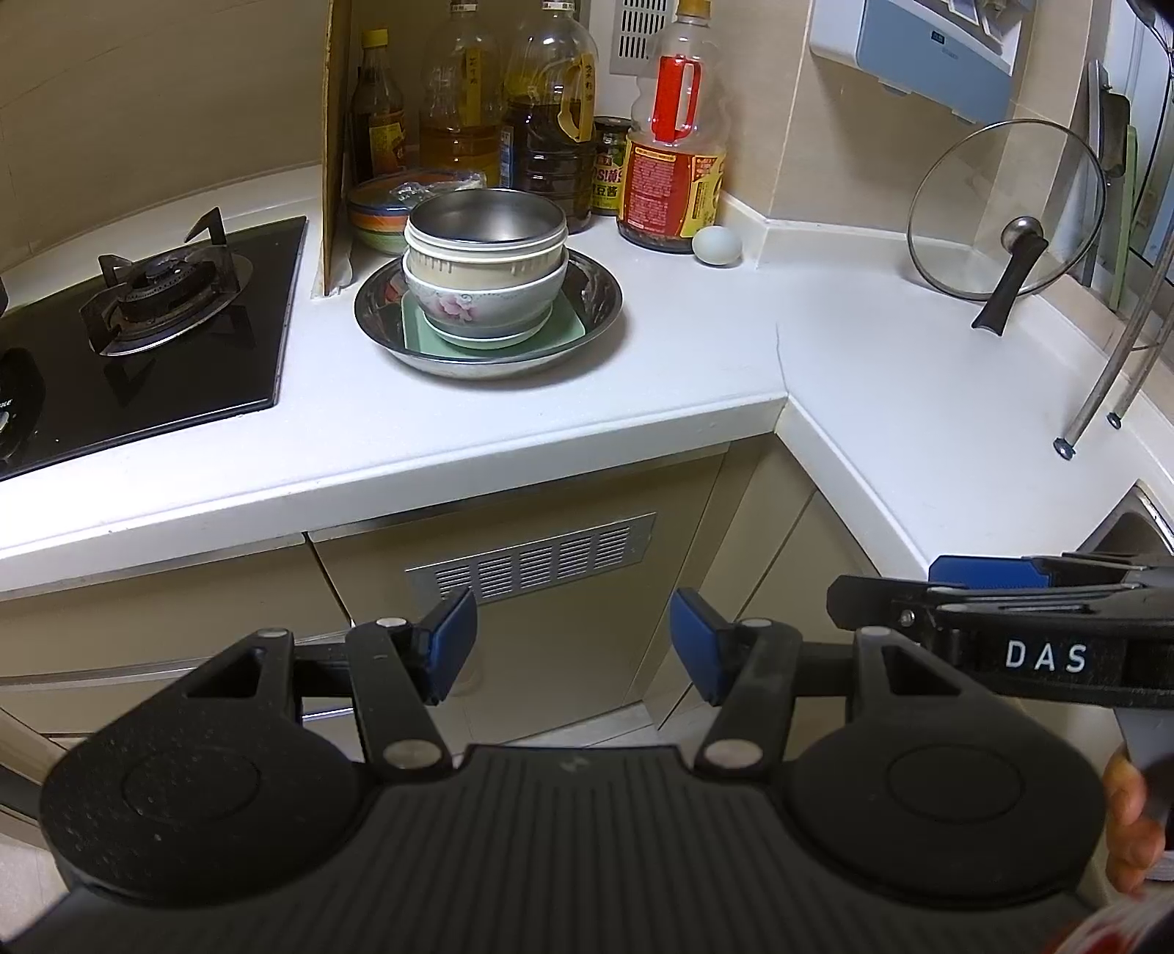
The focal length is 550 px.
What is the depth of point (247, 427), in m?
0.342
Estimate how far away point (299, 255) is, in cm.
52.9
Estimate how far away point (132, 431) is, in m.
0.324
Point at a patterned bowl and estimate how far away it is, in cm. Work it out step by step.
Pixel: (491, 312)
Opposite edges: (413, 294), (556, 295)
Span in pixels = √((556 − 413)² + (295 − 294)²) = 143 px
Actual span ≈ 10.2 cm
Distance = focal length × actual span ÷ span in pixels = 550 × 10.2 ÷ 143 = 39.2 cm
